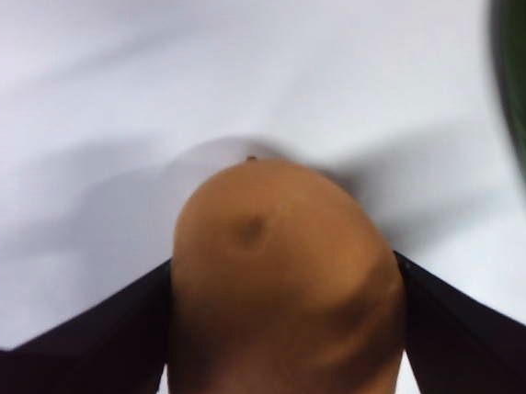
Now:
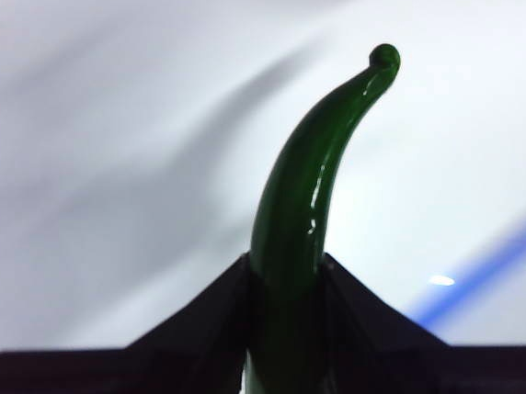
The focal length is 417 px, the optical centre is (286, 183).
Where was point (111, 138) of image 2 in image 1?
[377, 136]
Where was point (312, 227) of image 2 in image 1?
moved
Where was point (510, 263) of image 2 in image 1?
out of view
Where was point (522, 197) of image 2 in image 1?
out of view
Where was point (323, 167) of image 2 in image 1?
moved
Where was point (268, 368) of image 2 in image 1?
moved
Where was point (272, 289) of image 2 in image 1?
moved
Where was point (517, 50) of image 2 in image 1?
out of view
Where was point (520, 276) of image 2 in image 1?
out of view
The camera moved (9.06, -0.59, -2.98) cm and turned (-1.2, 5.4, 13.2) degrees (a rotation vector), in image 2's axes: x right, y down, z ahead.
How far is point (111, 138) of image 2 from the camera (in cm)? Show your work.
In image 1: (377, 136)
Lens distortion: small
Corrected for the turn = (377, 136) rotated by (1.2, -5.4, -13.2) degrees = (323, 113)
Shift in x = 323 - 111 = 212 px
Pixels from centre = 323 - 286 = 37 px
Depth = (focal length · move right - pixels from centre · move ahead) / shift = (417 · 9.06 - 37 · (-2.98)) / 212 = (3778.02 - (-110.26)) / 212 = 3888.28 / 212 = 18.3 cm
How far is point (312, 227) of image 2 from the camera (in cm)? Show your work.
In image 1: it moved, so can't triangulate
Depth ≈ 10.9 cm
